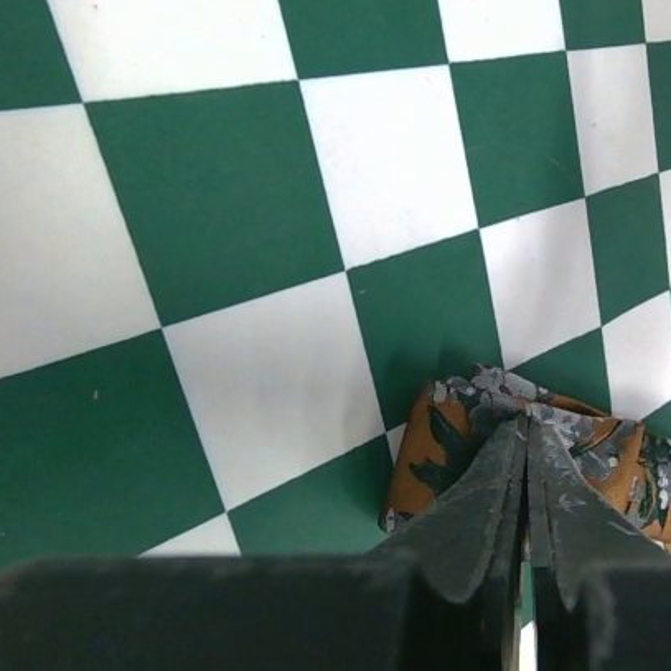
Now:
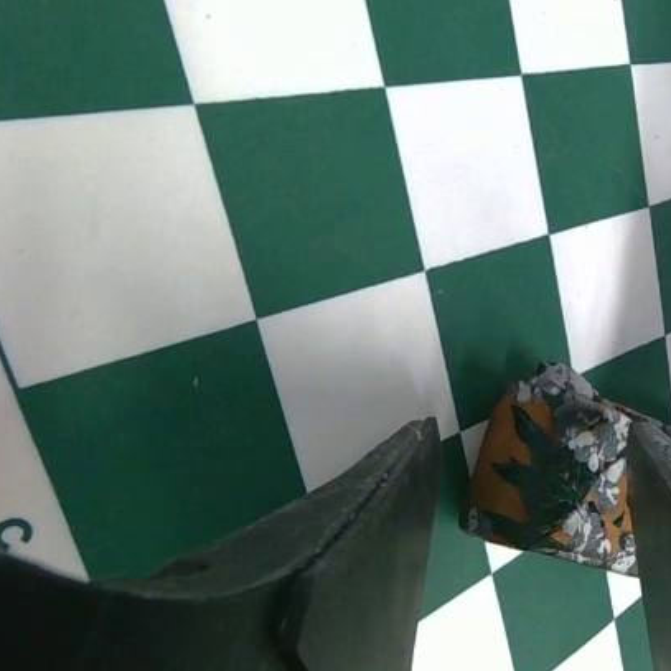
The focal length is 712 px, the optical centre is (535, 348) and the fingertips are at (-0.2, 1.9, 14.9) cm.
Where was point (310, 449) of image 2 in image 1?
[226, 460]
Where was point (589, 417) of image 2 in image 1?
[509, 416]
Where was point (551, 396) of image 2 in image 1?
[467, 396]
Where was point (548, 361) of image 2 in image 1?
[478, 361]
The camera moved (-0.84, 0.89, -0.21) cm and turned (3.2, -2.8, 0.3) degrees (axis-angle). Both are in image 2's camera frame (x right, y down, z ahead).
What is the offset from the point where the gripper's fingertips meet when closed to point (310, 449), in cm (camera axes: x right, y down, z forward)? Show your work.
Same point in image 1: (226, 460)
Lens distortion: small
With the camera's turn undone = (226, 460) rotated by (-3.2, 2.8, -0.3) degrees = (264, 500)
Disparity in y = 500 - 449 = 51 px
Pixels from centre = 500 - 348 = 152 px
Depth = (focal length · move down - pixels from centre · move ahead) / disparity = (712 · 0.89 - 152 · (-0.21)) / 51 = (633.68 - (-31.92)) / 51 = 665.6 / 51 = 13.1 cm
Right of the camera = (x - centre x) · depth / focal length = (310 - 535) · 13.1 / 712 = -4.1 cm
Down from the camera = (y - centre y) · depth / focal length = (449 - 348) · 13.1 / 712 = 1.9 cm
Offset = (right, down, depth) - fingertips = (-4.1, 1.9, 13.1) - (-0.2, 1.9, 14.9) = (-3.9, 0.0, -1.8) cm
Would closing now pinch that exact spot? maybe
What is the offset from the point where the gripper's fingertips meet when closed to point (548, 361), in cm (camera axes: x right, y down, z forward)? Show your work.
Same point in image 1: (478, 361)
Lens distortion: small
With the camera's turn undone = (478, 361) rotated by (-3.2, 2.8, -0.3) degrees = (513, 401)
Disparity in y = 401 - 361 = 40 px
Pixels from centre = 401 - 348 = 53 px
Depth = (focal length · move down - pixels from centre · move ahead) / disparity = (712 · 0.89 - 53 · (-0.21)) / 40 = (633.68 - (-11.13)) / 40 = 644.81 / 40 = 16.1 cm
Right of the camera = (x - centre x) · depth / focal length = (548 - 535) · 16.1 / 712 = 0.3 cm
Down from the camera = (y - centre y) · depth / focal length = (361 - 348) · 16.1 / 712 = 0.3 cm
Offset = (right, down, depth) - fingertips = (0.3, 0.3, 16.1) - (-0.2, 1.9, 14.9) = (0.5, -1.6, 1.2) cm
Would closing now pinch that exact spot? no
